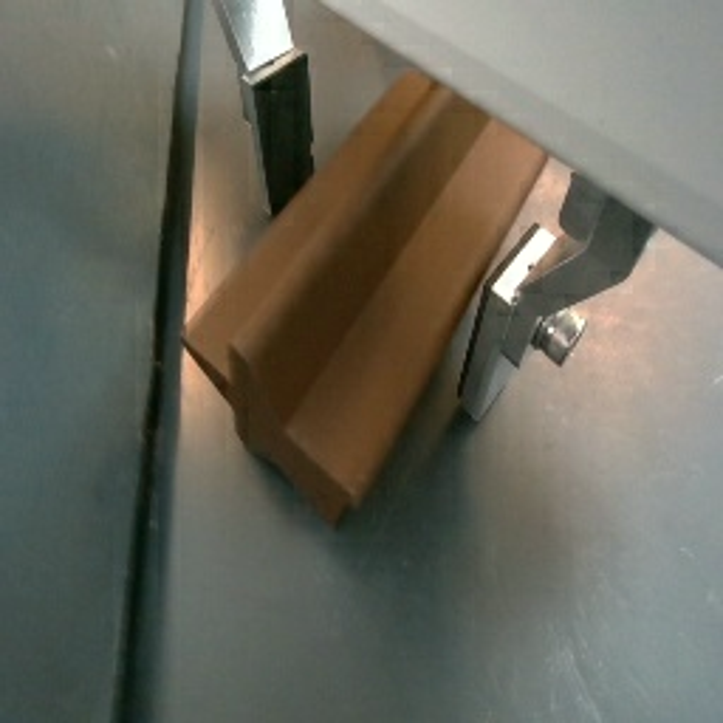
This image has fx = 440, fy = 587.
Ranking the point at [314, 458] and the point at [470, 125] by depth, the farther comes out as the point at [470, 125].
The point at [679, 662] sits 10.4 cm from the camera.
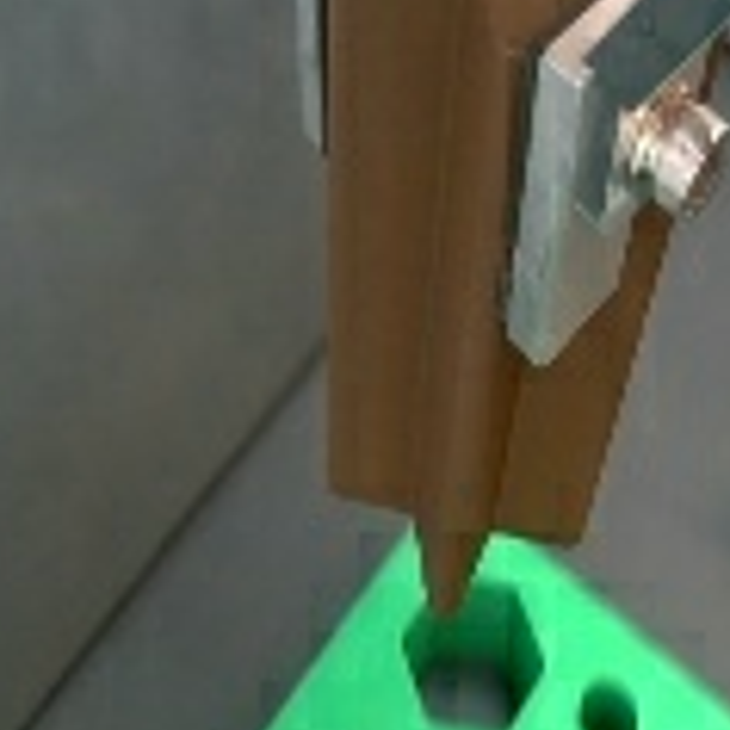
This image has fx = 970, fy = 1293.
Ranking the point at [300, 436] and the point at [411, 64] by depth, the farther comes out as the point at [300, 436].
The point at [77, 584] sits 41.4 cm from the camera.
